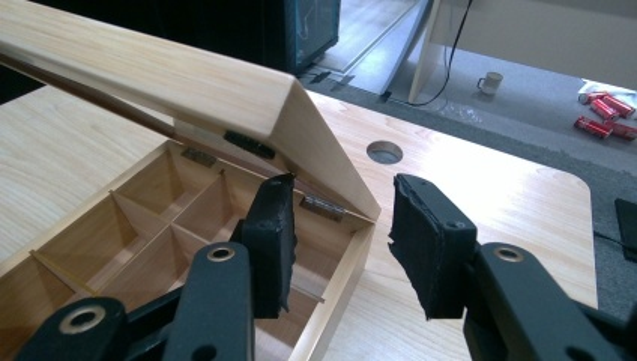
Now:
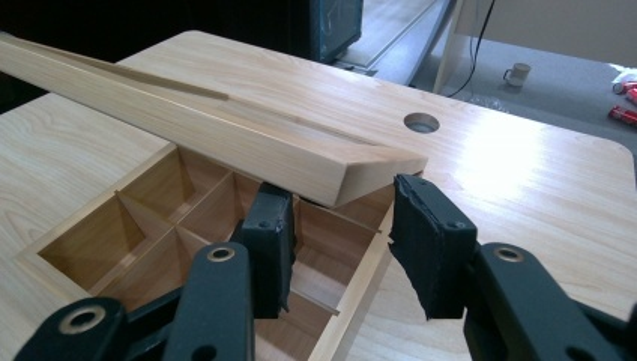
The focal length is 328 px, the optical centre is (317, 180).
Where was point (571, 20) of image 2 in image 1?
[539, 34]
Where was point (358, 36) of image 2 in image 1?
[335, 41]
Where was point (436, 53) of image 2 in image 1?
[412, 59]
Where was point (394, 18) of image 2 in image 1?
[372, 23]
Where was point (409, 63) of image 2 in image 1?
[385, 70]
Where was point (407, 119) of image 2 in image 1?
[371, 147]
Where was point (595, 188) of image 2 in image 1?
[553, 227]
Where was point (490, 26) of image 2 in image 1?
[463, 37]
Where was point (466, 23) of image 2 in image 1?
[440, 33]
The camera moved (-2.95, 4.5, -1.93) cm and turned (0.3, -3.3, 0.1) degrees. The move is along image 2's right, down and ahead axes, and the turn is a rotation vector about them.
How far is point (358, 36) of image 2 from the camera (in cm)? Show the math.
Match in image 1: (335, 41)
Lens distortion: small
With the camera's turn undone = (335, 41) rotated by (-0.3, 3.3, -0.1) degrees = (354, 42)
Disparity in y = 42 - 36 = 6 px, too small to triangulate
Depth by eye ≈ 217.8 cm
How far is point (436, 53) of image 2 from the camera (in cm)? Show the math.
Match in image 1: (412, 59)
Lens distortion: small
With the camera's turn undone = (412, 59) rotated by (-0.3, 3.3, -0.1) degrees = (432, 59)
Disparity in y = 59 - 53 = 6 px, too small to triangulate
Depth by eye ≈ 191.9 cm
